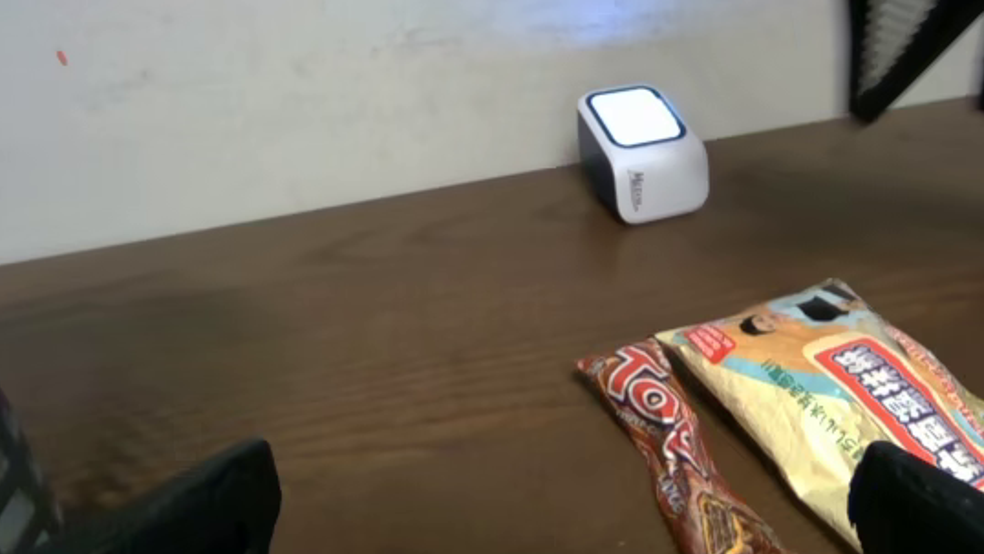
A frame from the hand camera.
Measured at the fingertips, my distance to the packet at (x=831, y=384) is 22.9 centimeters.
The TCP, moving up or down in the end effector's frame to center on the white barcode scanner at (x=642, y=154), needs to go 6.3 centimeters down.
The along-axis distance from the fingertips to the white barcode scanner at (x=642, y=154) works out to 41.3 centimeters.
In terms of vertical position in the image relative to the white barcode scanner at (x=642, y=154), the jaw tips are further down.
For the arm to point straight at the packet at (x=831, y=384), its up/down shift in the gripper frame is 10.4 centimeters down.
